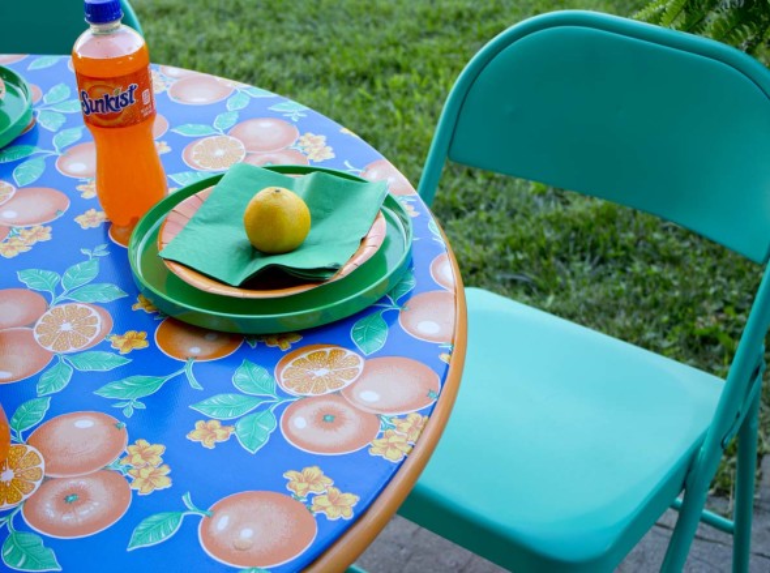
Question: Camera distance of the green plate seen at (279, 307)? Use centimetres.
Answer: 144.1

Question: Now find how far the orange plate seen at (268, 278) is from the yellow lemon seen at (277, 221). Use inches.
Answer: 2.2

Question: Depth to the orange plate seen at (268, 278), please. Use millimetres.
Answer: 1483

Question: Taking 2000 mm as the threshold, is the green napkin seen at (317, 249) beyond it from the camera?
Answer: No

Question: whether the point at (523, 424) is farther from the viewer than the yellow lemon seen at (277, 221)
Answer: Yes

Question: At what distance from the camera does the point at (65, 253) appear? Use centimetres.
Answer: 155.0

